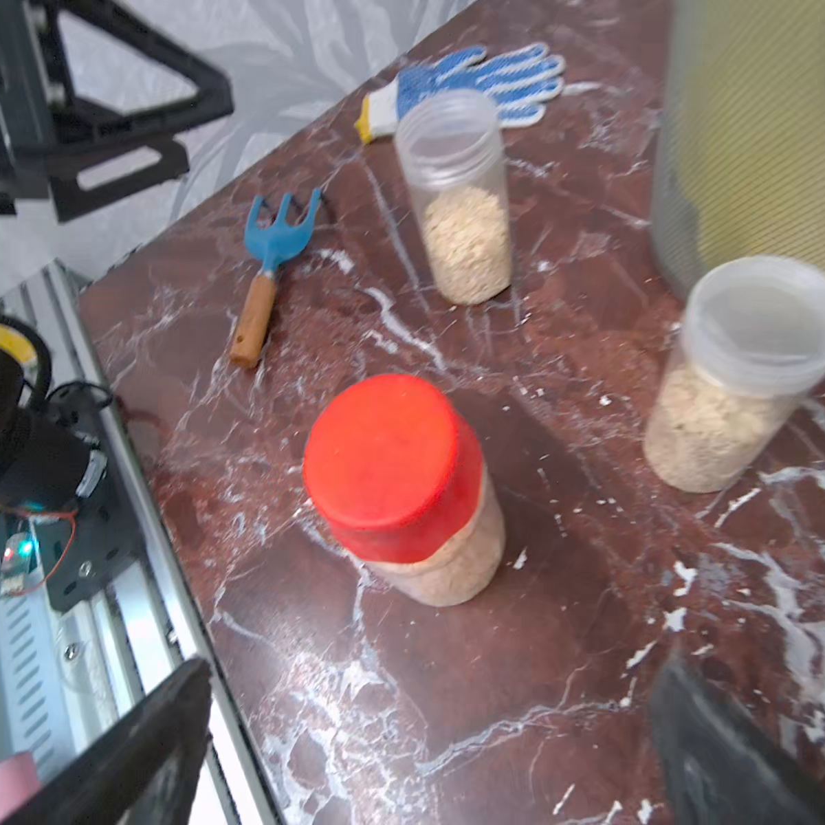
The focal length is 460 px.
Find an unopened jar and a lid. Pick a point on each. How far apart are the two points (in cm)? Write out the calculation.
Unopened jar: at (399, 488), depth ≈ 17.0 cm
Lid: at (771, 313), depth ≈ 18.1 cm
Offset in the image plane ≈ 15.7 cm
Depth offset = 18.1 - 17.0 = 1.1 cm
Total distance = √(offset in the image plane² + depth offset²) = √(15.7² + 1.1²) = 15.7 cm
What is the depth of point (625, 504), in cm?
27.5
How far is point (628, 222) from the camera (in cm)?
37.3
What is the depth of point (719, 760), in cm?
7.4
